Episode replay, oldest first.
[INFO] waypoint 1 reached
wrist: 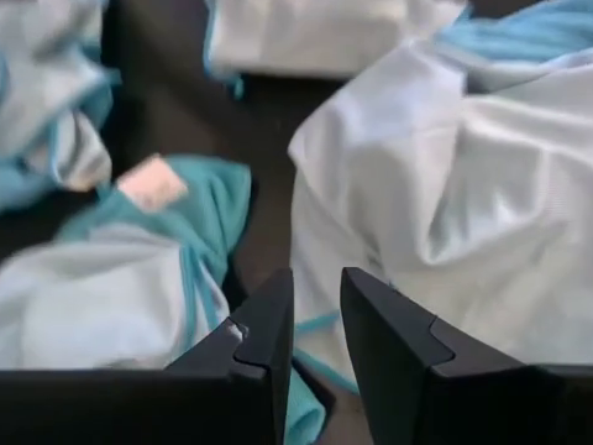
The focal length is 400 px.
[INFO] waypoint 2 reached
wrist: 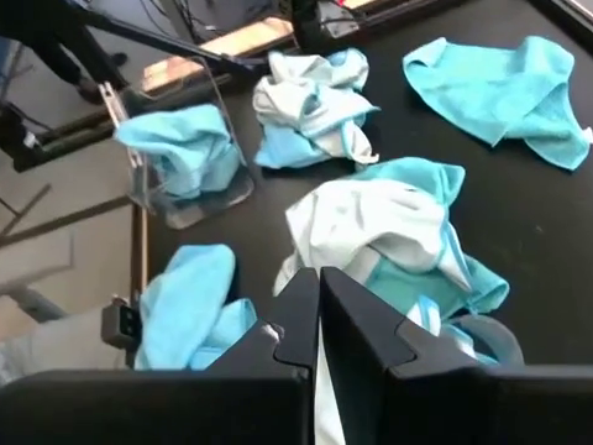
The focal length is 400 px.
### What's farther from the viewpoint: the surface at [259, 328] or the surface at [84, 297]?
the surface at [84, 297]

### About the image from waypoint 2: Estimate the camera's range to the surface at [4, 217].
The camera is 212.9 cm from the surface at [4, 217].

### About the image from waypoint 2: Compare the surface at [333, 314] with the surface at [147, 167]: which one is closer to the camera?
The surface at [333, 314] is nearer the lens.

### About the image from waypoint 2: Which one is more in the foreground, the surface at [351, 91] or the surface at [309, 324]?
The surface at [309, 324], I think.

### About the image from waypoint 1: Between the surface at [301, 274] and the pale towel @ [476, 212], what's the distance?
Around 11.9 cm, point to point.

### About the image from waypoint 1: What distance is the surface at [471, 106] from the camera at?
Roughly 21.2 cm.

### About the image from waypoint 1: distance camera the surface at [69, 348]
Its depth is about 21.6 cm.

